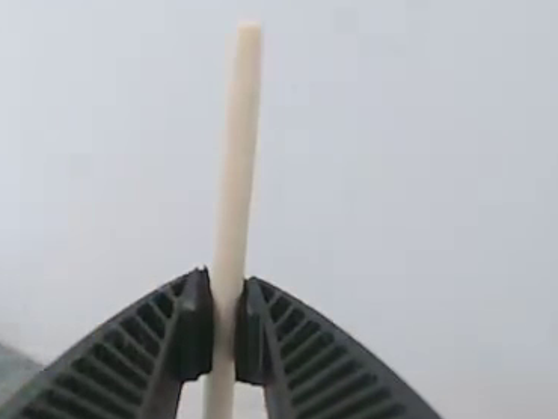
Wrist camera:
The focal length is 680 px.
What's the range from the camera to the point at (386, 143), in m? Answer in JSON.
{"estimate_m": 0.394}

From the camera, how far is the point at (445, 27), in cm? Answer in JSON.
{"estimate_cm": 35.6}

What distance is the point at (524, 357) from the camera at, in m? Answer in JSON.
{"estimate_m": 0.418}

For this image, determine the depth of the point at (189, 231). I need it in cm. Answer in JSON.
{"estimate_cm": 45.7}

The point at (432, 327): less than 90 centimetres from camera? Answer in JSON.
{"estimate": true}

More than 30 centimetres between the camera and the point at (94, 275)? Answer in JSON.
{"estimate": true}

